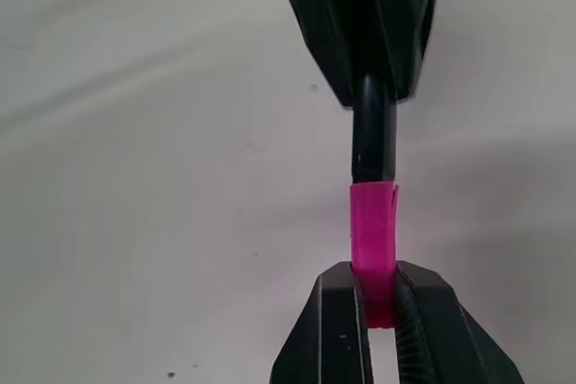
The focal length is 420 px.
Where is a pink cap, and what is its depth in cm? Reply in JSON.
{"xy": [373, 240], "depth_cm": 9.3}
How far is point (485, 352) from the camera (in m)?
0.065
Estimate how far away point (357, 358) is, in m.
0.065
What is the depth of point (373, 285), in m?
0.092
